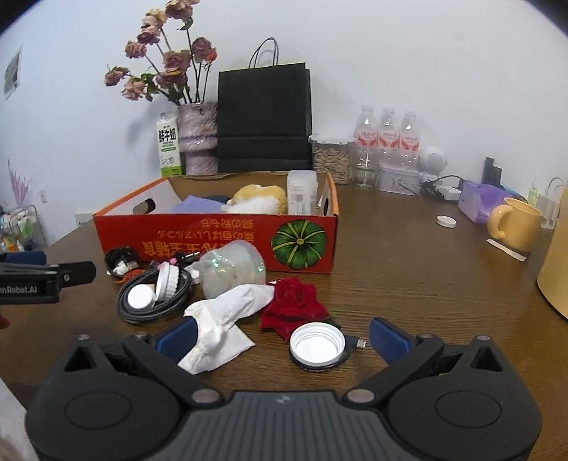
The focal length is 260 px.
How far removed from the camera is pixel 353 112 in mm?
675

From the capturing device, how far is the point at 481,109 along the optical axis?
55.1 cm

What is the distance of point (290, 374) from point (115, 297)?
8.77 inches

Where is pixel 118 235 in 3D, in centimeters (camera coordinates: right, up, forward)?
(-22.8, 2.7, 31.0)

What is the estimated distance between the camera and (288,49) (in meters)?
0.61

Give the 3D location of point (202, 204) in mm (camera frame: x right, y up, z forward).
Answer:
(-138, 87, 423)

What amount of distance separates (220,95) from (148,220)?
53.0cm

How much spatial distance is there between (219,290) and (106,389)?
0.592ft

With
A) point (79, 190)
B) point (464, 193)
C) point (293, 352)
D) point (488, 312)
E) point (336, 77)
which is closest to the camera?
point (293, 352)

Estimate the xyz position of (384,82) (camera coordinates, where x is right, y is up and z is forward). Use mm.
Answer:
(291, 504, 606)

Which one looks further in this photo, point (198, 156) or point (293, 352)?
point (198, 156)

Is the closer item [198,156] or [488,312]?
[488,312]

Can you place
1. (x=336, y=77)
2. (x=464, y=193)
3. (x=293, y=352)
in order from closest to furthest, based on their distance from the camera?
(x=293, y=352) < (x=464, y=193) < (x=336, y=77)

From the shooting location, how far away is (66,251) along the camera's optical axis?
377mm

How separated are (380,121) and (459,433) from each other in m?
0.78

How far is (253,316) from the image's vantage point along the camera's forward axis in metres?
0.24

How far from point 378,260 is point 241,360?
223mm

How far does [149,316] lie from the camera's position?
22.3 centimetres

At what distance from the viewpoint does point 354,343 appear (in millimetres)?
206

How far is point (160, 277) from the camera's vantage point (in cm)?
25.2

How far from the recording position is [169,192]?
49.9 centimetres

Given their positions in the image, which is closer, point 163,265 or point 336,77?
point 163,265

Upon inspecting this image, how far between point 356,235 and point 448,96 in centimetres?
60.9
